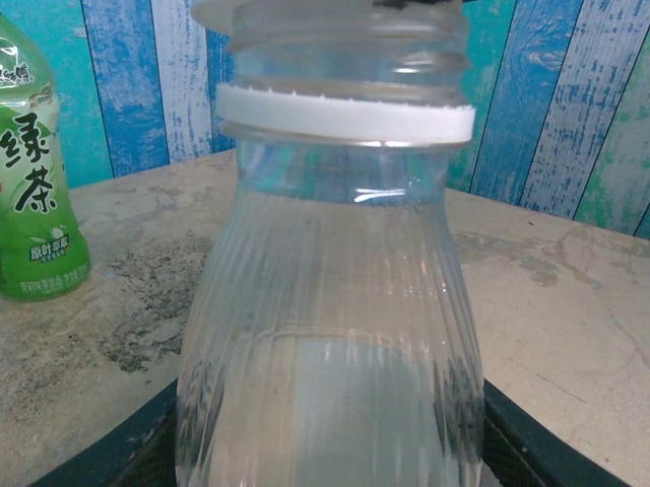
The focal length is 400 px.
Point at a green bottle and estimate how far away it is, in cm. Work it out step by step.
Pixel: (44, 248)
Edges: (45, 58), (45, 298)
Size in the image = 298 - 58 = 240 px
True size ≈ 17.1 cm
Depth = focal length · true size / size in the image = 400 · 17.1 / 240 = 28.5 cm
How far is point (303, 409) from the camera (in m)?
0.07
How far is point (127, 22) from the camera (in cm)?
51.8
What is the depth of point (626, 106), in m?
0.52
